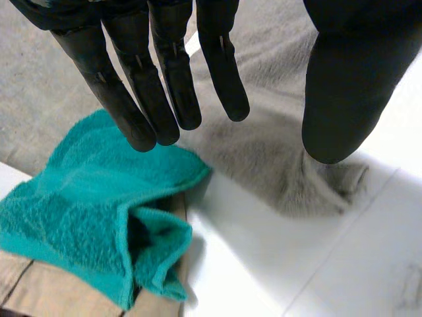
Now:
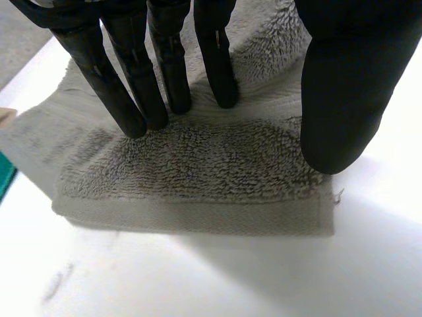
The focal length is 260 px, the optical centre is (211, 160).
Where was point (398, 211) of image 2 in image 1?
out of view
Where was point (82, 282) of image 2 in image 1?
out of view
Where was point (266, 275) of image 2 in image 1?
out of view
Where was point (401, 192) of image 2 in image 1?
out of view
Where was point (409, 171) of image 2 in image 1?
out of view
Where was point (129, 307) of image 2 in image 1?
out of view
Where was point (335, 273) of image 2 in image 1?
out of view
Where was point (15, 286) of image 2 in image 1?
[301, 267]
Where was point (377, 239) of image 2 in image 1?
out of view
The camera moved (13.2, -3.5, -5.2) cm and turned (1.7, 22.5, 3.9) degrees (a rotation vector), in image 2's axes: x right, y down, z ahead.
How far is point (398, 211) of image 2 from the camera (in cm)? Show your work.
In image 1: out of view, so can't triangulate
Depth by eye: about 10.1 cm
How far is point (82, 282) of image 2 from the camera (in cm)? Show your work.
In image 1: out of view, so can't triangulate
Depth by eye: about 15.2 cm
